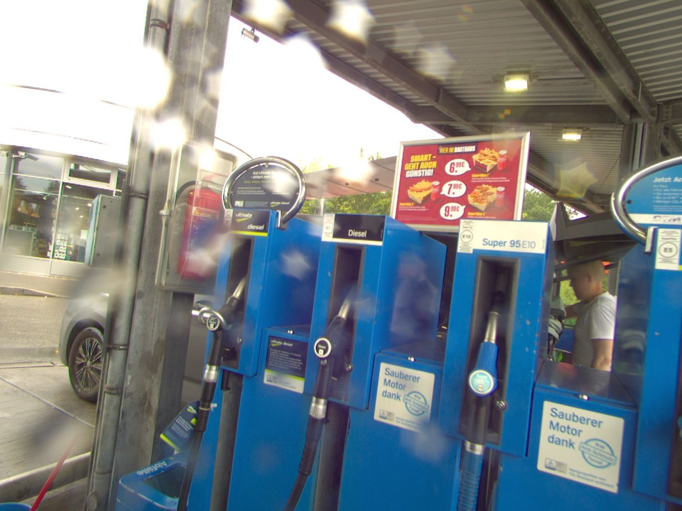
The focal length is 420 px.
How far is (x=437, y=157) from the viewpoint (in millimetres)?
1342

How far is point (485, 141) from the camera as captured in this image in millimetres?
1383

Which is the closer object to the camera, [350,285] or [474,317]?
[350,285]

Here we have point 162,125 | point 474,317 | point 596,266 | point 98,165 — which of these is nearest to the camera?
point 162,125

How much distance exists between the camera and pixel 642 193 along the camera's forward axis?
7437 millimetres

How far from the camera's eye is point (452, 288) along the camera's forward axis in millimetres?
1756

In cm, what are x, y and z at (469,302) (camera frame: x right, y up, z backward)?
(65, -23, -214)

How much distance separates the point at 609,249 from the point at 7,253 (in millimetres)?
15812

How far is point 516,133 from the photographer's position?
126cm

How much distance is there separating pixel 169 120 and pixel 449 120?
134 centimetres

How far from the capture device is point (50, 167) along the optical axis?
14.9 m

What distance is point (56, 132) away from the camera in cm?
1245

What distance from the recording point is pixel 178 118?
2.02 meters

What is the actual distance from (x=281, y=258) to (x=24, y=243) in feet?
50.4

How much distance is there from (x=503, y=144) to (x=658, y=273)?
612 mm

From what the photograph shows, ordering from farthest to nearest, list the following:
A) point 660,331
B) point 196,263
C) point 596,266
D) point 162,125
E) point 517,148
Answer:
point 596,266 → point 162,125 → point 196,263 → point 660,331 → point 517,148

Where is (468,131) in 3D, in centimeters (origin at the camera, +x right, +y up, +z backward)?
(36, 34, -122)

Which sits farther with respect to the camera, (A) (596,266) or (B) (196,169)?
(A) (596,266)

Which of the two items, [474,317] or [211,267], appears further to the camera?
[474,317]

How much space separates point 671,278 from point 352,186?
1402 centimetres

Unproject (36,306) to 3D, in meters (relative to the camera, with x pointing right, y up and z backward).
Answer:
(-6.20, -1.00, -8.32)

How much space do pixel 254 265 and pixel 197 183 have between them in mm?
659

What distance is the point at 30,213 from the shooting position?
54.7 feet
